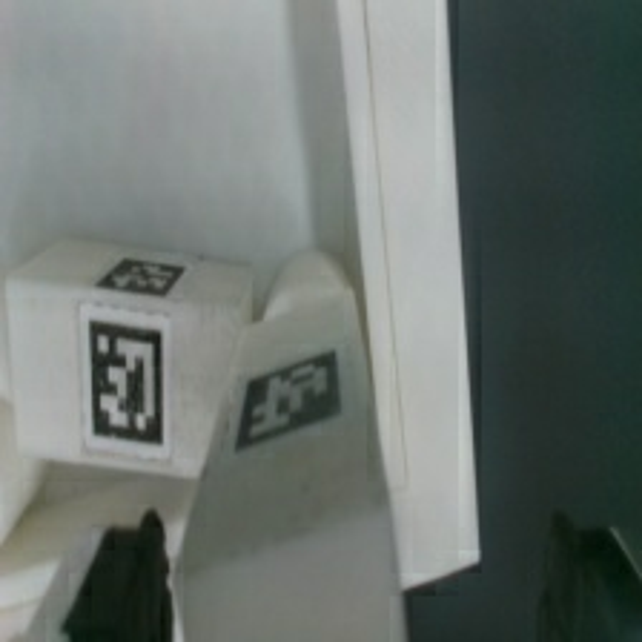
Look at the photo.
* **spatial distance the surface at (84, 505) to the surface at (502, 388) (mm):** 149
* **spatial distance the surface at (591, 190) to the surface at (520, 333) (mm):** 35
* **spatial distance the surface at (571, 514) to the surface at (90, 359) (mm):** 168
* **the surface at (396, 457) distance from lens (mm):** 135
